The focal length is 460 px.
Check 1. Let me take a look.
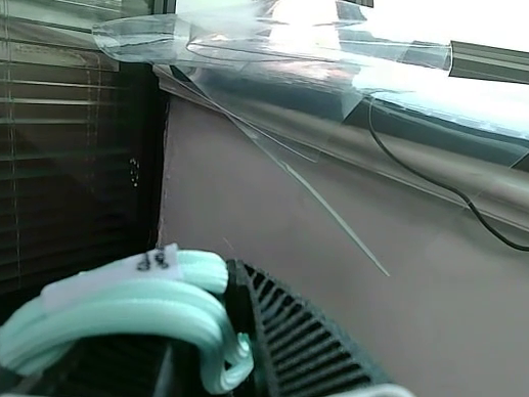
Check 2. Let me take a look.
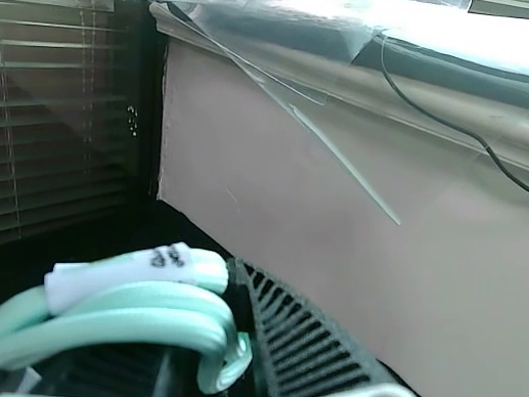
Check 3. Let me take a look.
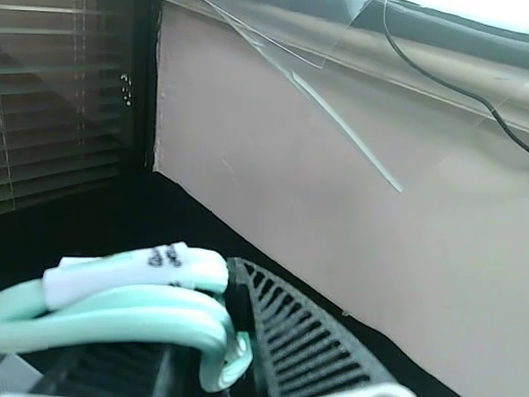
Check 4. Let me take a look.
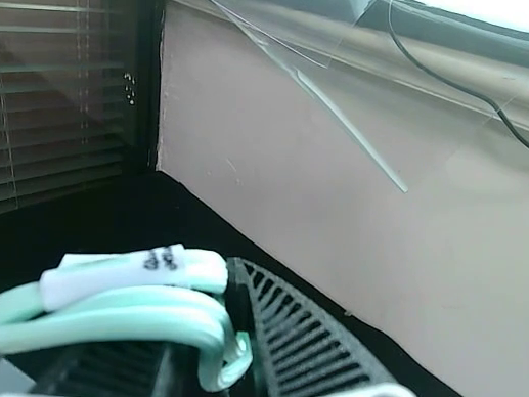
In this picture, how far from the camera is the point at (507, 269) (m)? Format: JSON {"value_m": 0.376}
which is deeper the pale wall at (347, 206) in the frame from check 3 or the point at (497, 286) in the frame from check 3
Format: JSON {"value": "pale wall at (347, 206) in the frame from check 3"}
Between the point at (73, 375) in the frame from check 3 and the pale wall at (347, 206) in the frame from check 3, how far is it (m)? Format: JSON {"value_m": 0.398}
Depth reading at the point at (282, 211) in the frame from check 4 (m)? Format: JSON {"value_m": 0.534}
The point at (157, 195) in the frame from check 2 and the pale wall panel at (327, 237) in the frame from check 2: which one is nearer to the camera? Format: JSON {"value": "pale wall panel at (327, 237) in the frame from check 2"}
